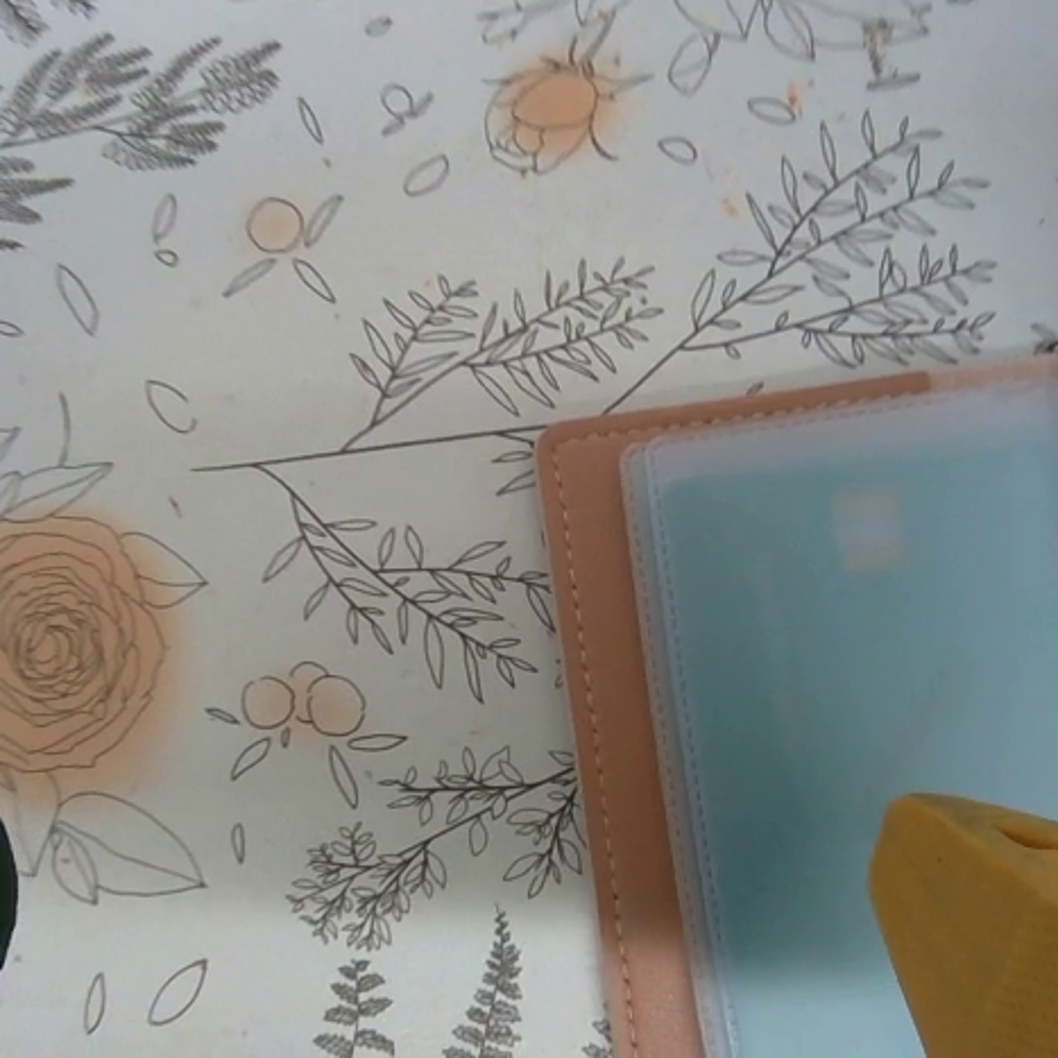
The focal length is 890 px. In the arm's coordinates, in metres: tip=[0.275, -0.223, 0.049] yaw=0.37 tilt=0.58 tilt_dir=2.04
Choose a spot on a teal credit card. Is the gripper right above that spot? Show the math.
Teal credit card: pixel (875, 587)
Spot straight below the gripper: (458, 781)
Error right in the image ≈ 0.061 m
Error up in the image ≈ 0.027 m
Image right, in the arm's axes = (cos(yaw), sin(yaw)) = (cos(0.37), sin(0.37)) = (0.932, 0.362)
Image up, in the arm's axes = (-sin(yaw), cos(yaw)) = (-0.362, 0.932)
Move = error right × image right + error up × image up = 0.061 × (0.932, 0.362) + 0.027 × (-0.362, 0.932) = (0.047, 0.047) m
Goal = tip + move = (0.275, -0.223) + (0.047, 0.047) = (0.322, -0.176) m
Length of the move = √(0.047² + 0.047²) = 0.066 m
Lined up (within 0.02 m)? 0.066 ≥ 0.02, so no
